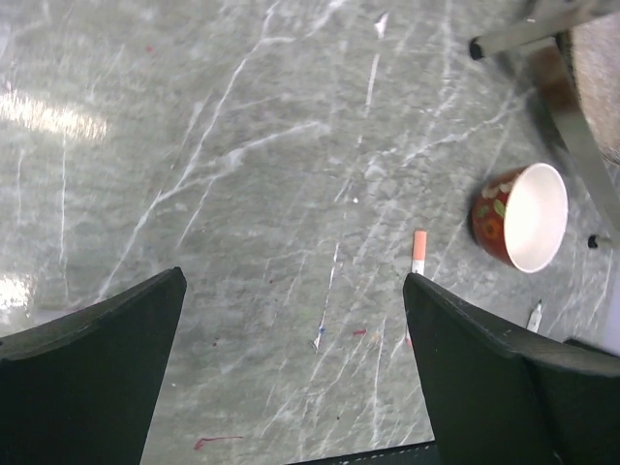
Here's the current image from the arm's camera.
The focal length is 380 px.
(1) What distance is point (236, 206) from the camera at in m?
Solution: 0.298 m
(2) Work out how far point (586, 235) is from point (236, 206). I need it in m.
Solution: 0.567 m
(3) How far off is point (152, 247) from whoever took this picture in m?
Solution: 0.271 m
